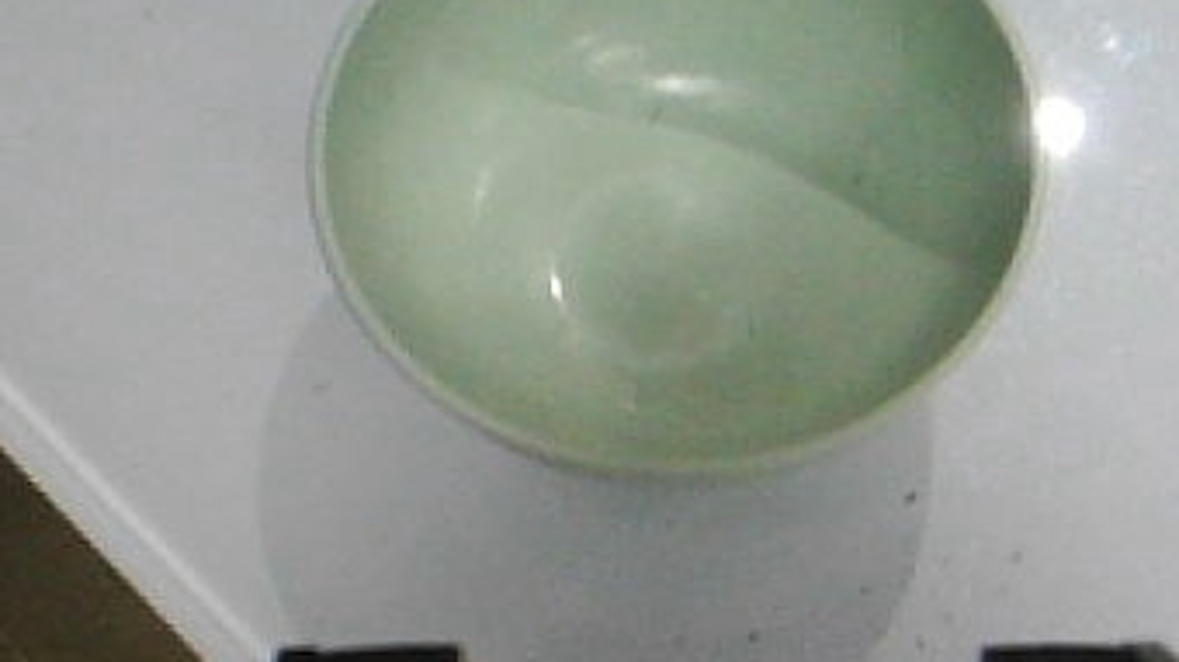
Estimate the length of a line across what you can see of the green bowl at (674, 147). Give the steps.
Real size: about 12.8 cm
Edge pixels: (313, 162), (1035, 162)
Size in the image = 1035 - 313 = 722 px
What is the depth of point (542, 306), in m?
0.343
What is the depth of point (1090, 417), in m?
0.353
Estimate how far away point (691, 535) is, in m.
0.341
